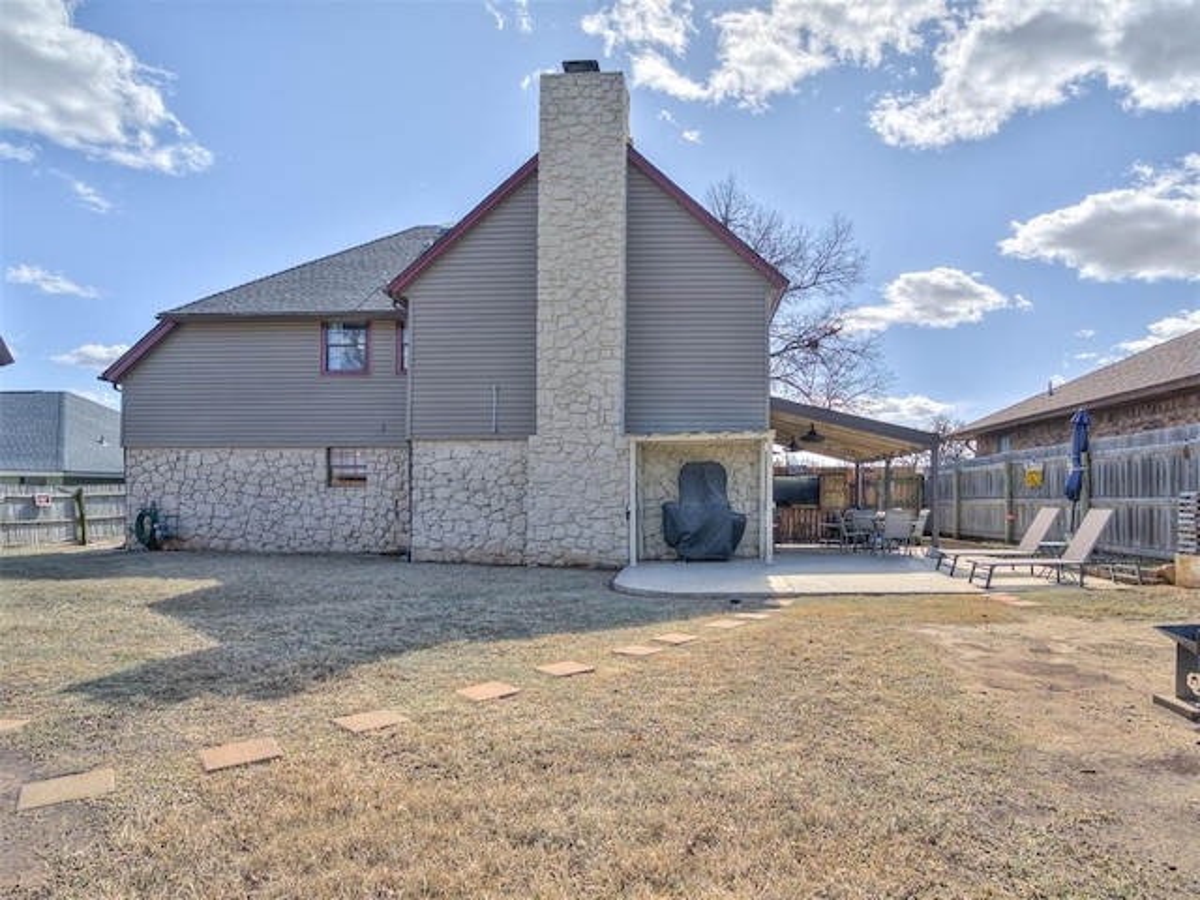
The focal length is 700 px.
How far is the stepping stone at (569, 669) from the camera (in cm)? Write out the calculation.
Endpoints: (538, 671), (594, 667)
Physical size ≈ 37.7 cm
Size in the image = sqrt((594 - 538)^2 + (671 - 667)^2) = 56 px
Depth = focal length * physical size / size in the image = 700 * 37.7 / 56 = 471.3 cm
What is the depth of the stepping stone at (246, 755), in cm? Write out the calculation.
Endpoints: (199, 761), (280, 745)
Physical size ≈ 38.1 cm
Size in the image = sqrt((280 - 199)^2 + (761 - 745)^2) = 83 px
Depth = focal length * physical size / size in the image = 700 * 38.1 / 83 = 321.3 cm
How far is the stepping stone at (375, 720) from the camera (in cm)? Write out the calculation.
Endpoints: (338, 727), (404, 716)
Physical size ≈ 35.5 cm
Size in the image = sqrt((404 - 338)^2 + (727 - 716)^2) = 67 px
Depth = focal length * physical size / size in the image = 700 * 35.5 / 67 = 370.9 cm
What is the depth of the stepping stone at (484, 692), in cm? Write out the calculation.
Endpoints: (460, 696), (517, 687)
Physical size ≈ 35.2 cm
Size in the image = sqrt((517 - 460)^2 + (696 - 687)^2) = 58 px
Depth = focal length * physical size / size in the image = 700 * 35.2 / 58 = 424.8 cm
